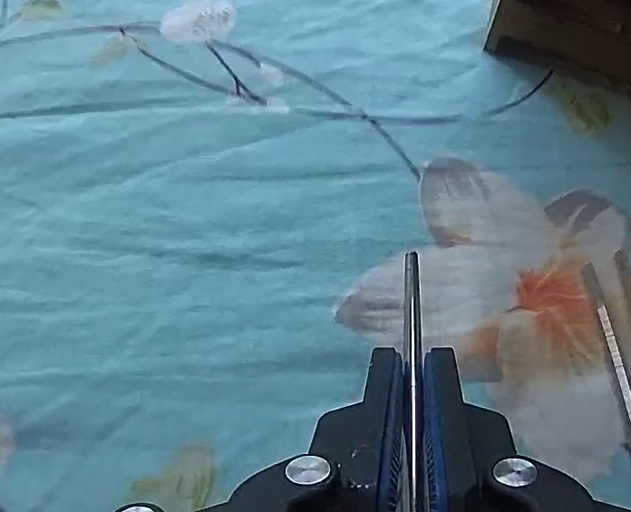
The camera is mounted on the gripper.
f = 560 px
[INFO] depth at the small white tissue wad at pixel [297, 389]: Not in view
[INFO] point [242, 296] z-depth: 5.8 inches
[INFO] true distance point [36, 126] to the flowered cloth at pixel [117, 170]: 1.5 inches
